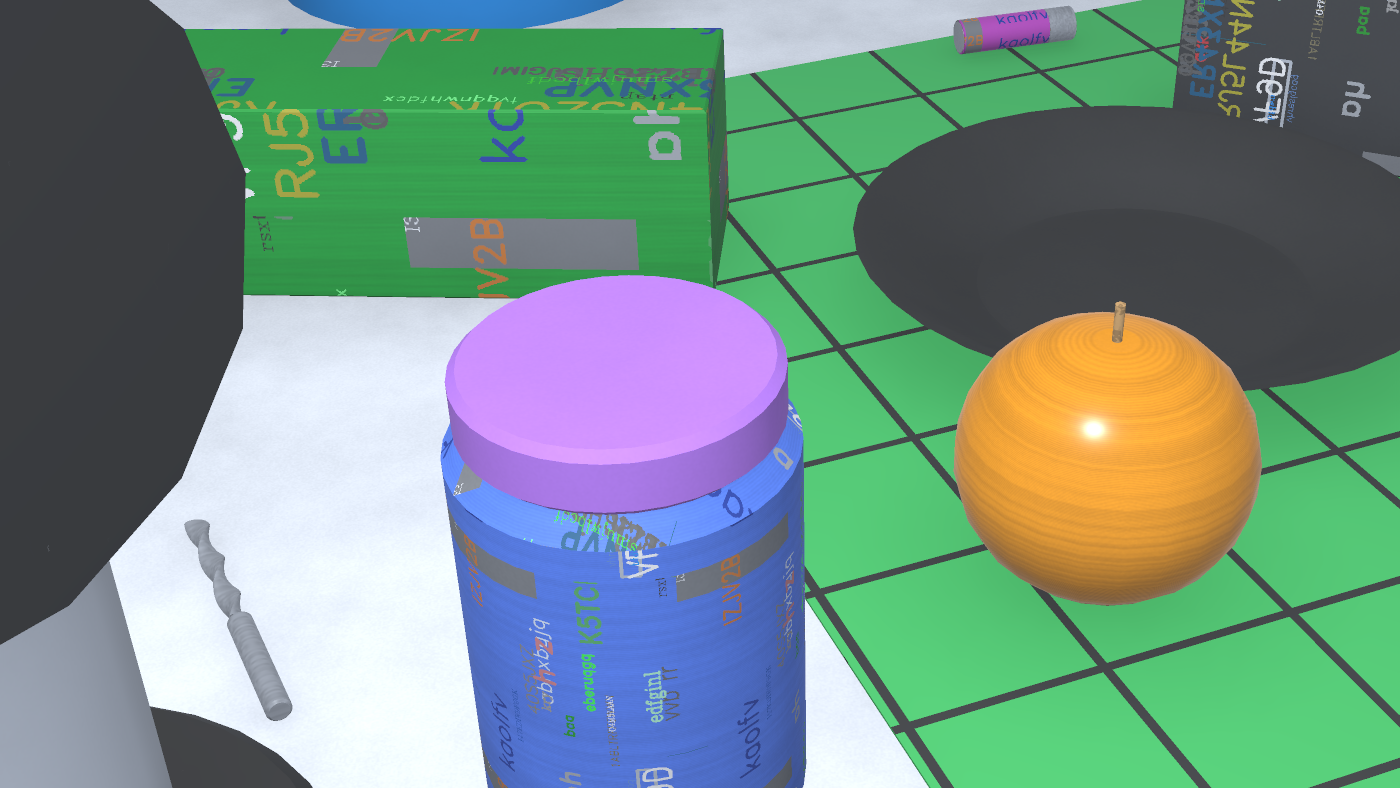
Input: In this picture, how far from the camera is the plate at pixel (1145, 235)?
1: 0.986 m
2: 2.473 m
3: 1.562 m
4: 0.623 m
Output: 4
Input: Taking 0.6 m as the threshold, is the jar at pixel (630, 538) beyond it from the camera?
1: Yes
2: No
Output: 2
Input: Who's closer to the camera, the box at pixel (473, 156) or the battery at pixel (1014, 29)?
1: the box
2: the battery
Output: 1
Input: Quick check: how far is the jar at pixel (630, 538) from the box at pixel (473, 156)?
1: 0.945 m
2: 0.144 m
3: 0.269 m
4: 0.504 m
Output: 3
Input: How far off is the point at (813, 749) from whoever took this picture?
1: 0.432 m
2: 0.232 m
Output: 1
